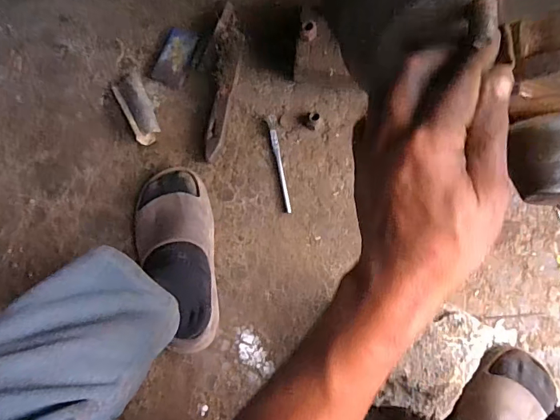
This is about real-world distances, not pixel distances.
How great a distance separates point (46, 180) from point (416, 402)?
26.52 inches

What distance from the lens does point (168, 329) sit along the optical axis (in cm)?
48.0

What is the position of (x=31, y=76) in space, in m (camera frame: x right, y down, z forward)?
(-0.437, -0.233, 0.760)

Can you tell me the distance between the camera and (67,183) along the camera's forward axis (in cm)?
73.3

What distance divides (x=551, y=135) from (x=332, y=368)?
18.7 cm

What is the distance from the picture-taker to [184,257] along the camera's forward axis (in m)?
0.609

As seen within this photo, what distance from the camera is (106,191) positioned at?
0.731 meters

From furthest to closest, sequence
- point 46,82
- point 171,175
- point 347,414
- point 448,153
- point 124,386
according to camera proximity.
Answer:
point 46,82, point 171,175, point 124,386, point 347,414, point 448,153

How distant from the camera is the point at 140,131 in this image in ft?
2.389

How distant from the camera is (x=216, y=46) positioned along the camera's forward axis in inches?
27.99

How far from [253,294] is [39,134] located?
0.467m

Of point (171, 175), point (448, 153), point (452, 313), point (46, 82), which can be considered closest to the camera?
point (448, 153)

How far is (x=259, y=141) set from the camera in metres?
0.723

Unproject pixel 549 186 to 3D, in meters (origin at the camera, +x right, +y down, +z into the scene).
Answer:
(0.160, -0.014, 0.258)

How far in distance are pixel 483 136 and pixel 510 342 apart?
0.519 metres

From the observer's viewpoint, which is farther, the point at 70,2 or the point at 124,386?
the point at 70,2

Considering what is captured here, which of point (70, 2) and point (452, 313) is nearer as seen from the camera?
point (452, 313)

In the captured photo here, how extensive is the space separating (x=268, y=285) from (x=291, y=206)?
13.2 centimetres

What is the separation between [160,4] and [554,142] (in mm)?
719

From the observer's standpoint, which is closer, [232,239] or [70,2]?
[232,239]

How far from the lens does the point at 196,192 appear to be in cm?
68.2

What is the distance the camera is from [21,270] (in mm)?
709

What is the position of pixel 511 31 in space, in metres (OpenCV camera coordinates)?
(0.130, -0.100, 0.247)
